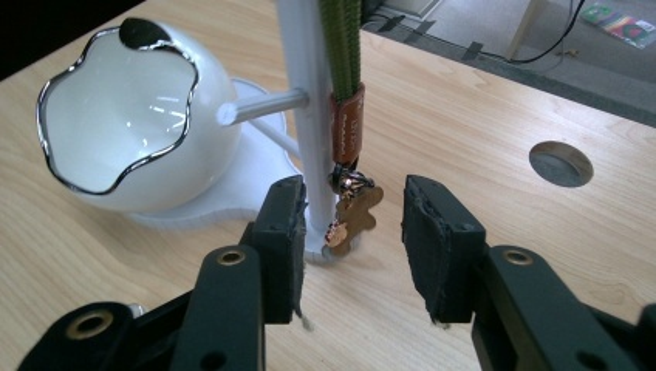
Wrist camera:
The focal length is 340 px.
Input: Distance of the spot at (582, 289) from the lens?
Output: roughly 22.5 centimeters
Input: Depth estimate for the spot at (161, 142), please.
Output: roughly 27.5 centimeters
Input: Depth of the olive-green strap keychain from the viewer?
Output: roughly 9.9 centimeters
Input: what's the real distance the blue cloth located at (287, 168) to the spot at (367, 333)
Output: no blue cloth in view
